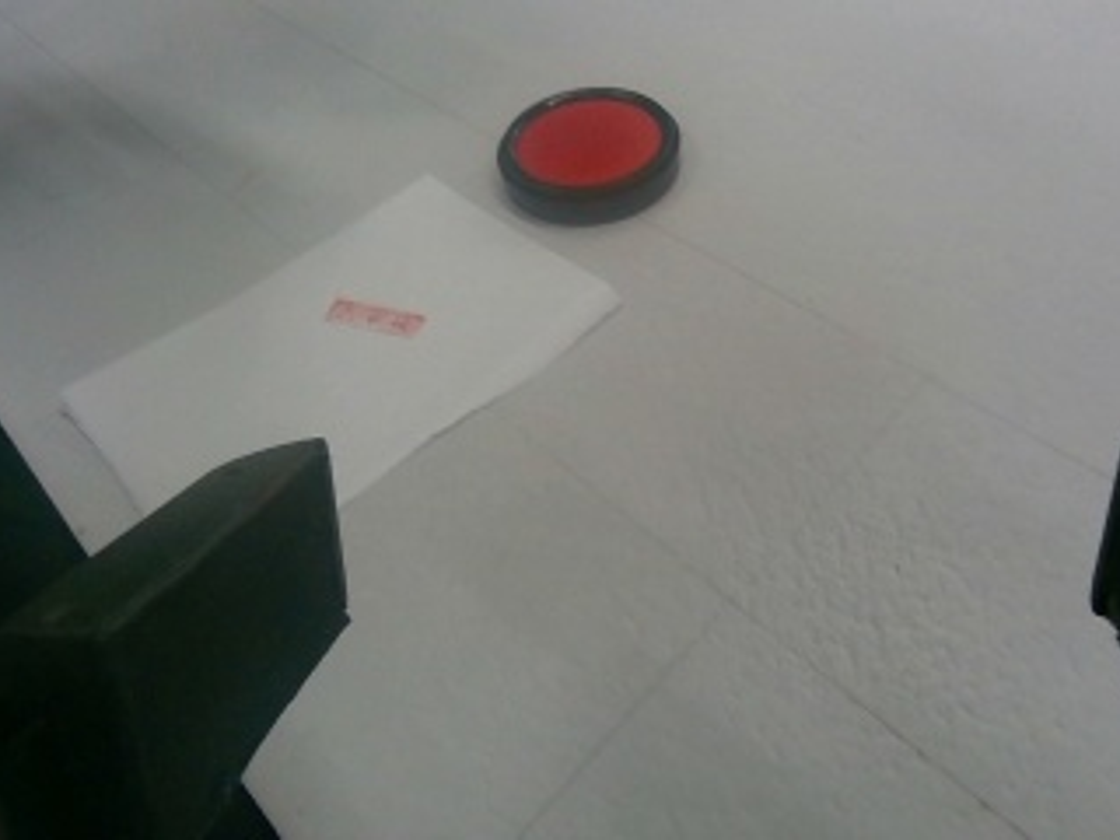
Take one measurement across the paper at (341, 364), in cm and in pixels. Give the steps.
Real span: about 14.9 cm
Endpoints: (131, 488), (541, 247)
Span in the image = sqrt((541 - 131)^2 + (488 - 247)^2) = 476 px
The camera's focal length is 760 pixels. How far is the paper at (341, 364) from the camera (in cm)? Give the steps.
Depth = focal length * real span / span in the image = 760 * 14.9 / 476 = 23.8 cm
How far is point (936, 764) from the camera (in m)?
0.164
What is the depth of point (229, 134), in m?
0.328
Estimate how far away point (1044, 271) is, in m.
0.245
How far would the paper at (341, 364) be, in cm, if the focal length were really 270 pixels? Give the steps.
Depth = focal length * real span / span in the image = 270 * 14.9 / 476 = 8.5 cm
